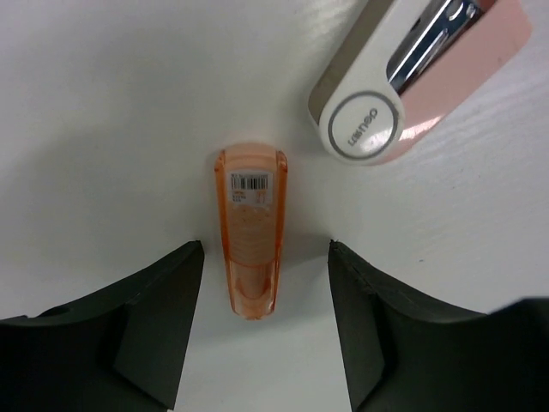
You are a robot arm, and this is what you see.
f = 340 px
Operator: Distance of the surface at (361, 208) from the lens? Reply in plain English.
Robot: Around 14.2 centimetres.
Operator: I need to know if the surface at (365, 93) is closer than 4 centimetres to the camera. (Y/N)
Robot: N
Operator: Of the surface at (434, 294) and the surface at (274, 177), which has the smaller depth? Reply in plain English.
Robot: The surface at (274, 177) is nearer the lens.
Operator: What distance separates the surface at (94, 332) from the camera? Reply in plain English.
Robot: 6.4 centimetres.
